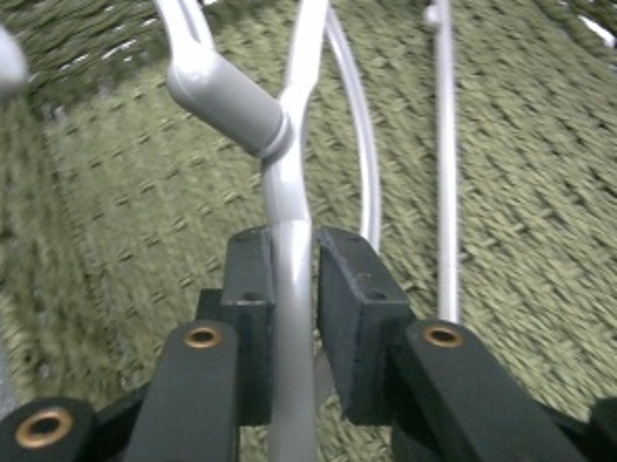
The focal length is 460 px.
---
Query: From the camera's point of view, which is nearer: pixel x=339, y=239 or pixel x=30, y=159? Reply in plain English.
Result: Pixel x=339, y=239 is closest.
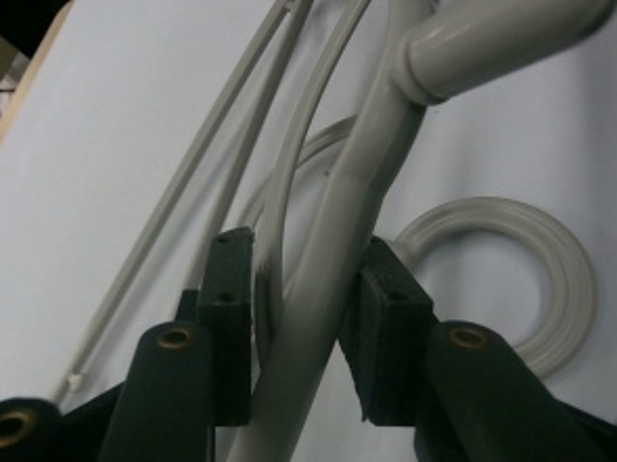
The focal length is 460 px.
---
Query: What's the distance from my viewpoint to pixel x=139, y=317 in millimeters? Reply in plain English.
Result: The depth is 229 mm.
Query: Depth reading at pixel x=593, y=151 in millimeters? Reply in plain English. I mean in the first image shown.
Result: Approximately 197 mm.
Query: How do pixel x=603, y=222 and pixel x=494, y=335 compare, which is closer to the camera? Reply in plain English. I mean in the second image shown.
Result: Pixel x=494, y=335, I think.
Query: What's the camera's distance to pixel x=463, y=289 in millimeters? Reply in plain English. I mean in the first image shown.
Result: Approximately 182 mm.
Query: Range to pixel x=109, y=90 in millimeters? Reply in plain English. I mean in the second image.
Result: The camera is 355 mm from pixel x=109, y=90.
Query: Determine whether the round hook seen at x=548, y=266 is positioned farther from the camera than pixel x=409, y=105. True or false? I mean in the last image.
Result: True.
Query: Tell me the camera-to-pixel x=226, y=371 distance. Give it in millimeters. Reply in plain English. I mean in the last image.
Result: The camera is 77 mm from pixel x=226, y=371.
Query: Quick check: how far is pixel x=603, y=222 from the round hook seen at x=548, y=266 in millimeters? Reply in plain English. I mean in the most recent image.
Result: The distance is about 24 mm.
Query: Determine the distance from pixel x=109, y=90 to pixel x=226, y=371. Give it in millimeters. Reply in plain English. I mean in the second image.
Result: Around 345 mm.
